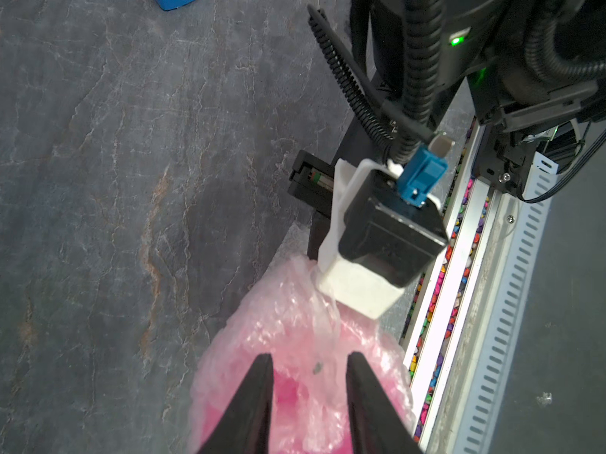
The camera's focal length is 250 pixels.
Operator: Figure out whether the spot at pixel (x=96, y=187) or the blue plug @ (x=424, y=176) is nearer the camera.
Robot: That's the blue plug @ (x=424, y=176).
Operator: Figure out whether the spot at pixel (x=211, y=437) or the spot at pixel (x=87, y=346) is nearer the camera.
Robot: That's the spot at pixel (x=211, y=437).
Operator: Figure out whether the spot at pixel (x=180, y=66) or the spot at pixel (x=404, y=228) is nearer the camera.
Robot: That's the spot at pixel (x=404, y=228).
